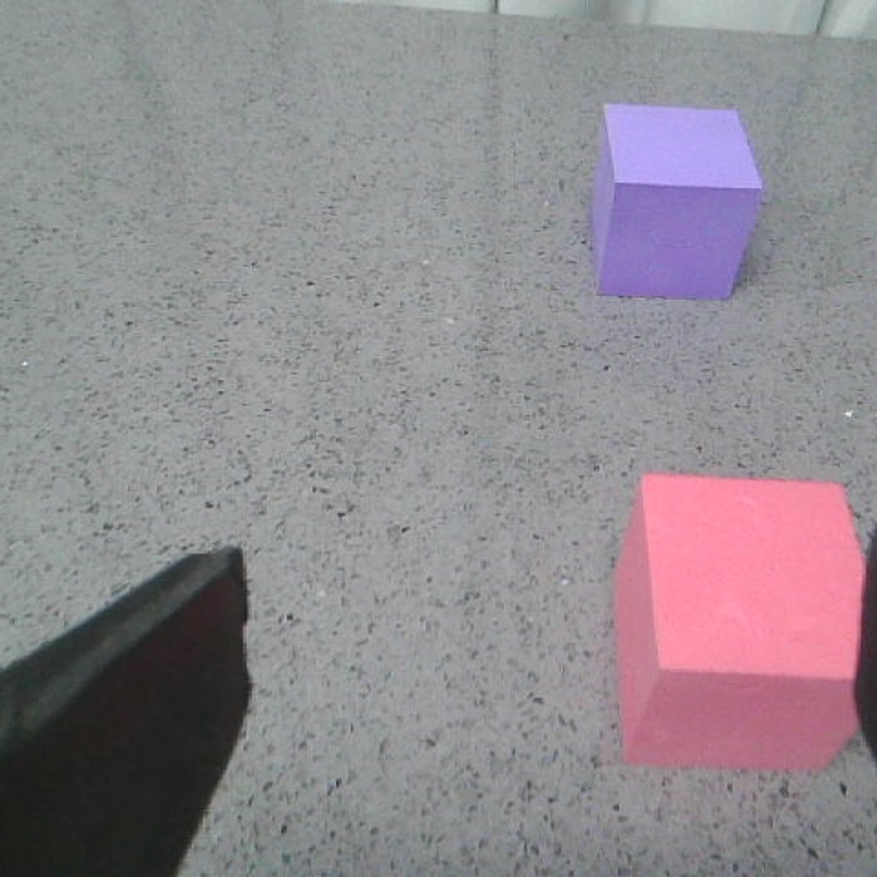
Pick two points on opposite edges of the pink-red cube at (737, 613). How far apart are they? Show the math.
Real size ≈ 8.2 cm
Edge pixels: (731, 766), (744, 479)
Apparent size = sqrt((744 - 731)^2 + (766 - 479)^2) = 287 px
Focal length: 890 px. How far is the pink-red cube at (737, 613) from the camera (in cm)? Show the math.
Distance = focal length * real size / apparent size = 890 * 8.2 / 287 = 25.4 cm
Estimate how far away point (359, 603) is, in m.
0.290
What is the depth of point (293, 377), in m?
0.354
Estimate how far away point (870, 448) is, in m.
0.353
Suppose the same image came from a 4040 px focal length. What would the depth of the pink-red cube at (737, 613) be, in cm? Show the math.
Distance = focal length * real size / apparent size = 4040 * 8.2 / 287 = 115.4 cm
